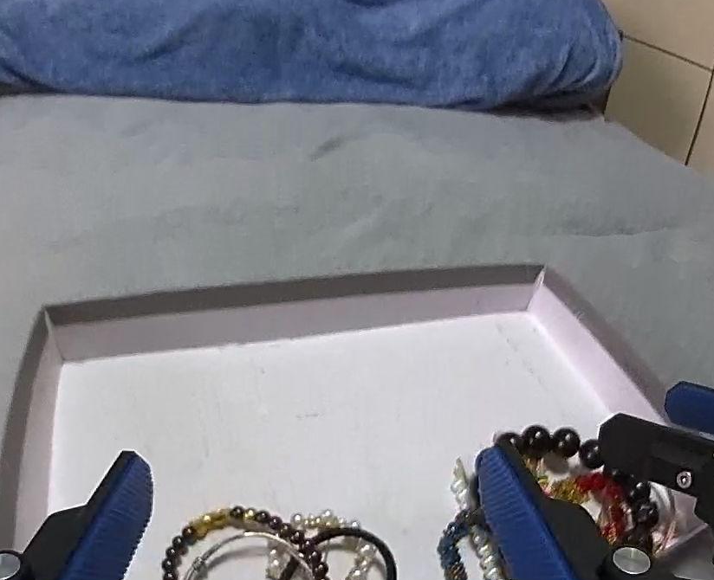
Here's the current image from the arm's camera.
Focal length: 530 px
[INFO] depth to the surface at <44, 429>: 198 millimetres
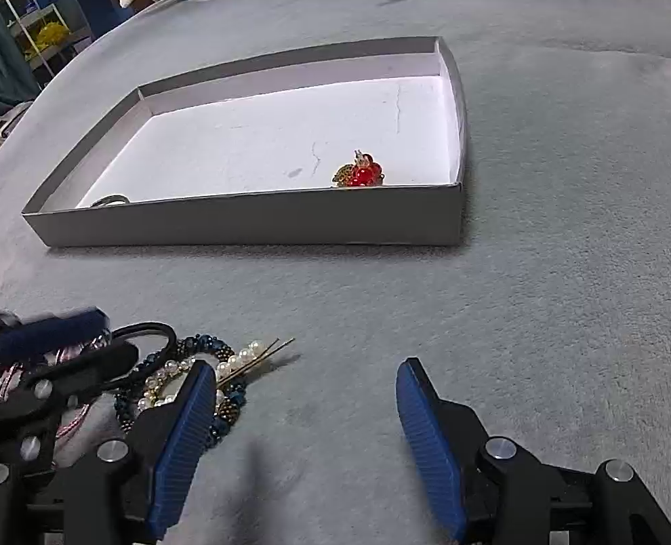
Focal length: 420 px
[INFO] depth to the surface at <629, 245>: 171 millimetres
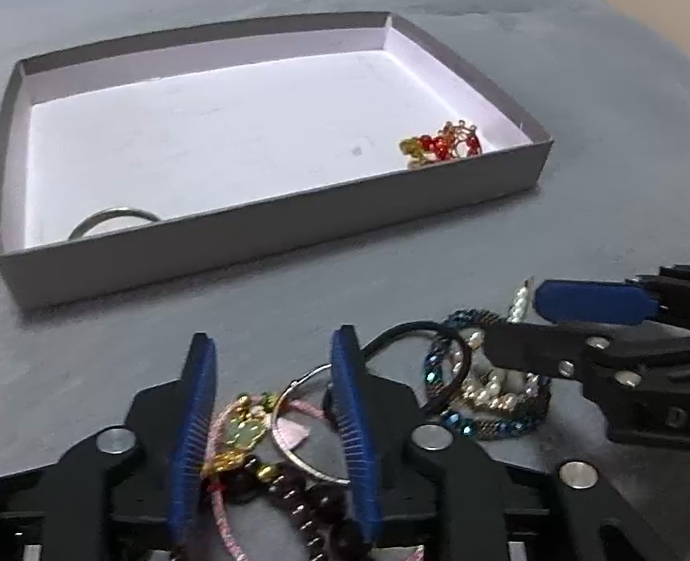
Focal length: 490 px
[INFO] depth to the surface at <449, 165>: 228 millimetres
